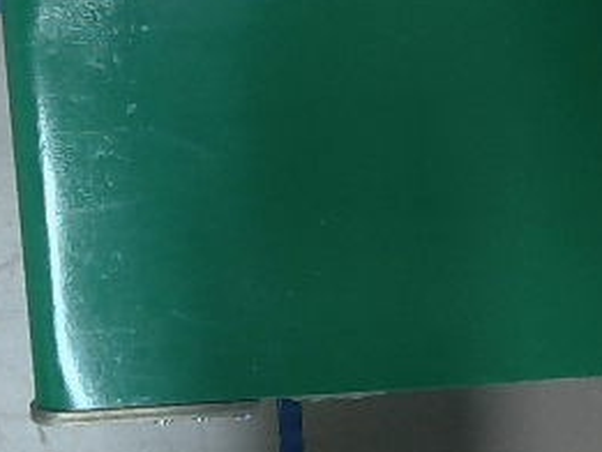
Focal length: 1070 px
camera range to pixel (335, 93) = 36.5 cm.
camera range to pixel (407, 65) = 36.6 cm.
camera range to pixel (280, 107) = 36.4 cm.
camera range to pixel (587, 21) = 37.0 cm.
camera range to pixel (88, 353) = 36.7 cm.
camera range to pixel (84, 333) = 36.6 cm.
